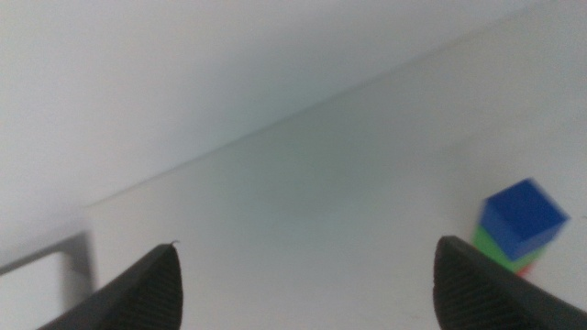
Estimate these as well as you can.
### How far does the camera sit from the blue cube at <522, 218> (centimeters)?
36.4 centimeters from the camera.

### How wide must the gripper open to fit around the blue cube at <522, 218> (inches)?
The blue cube at <522, 218>: about 2.4 inches.

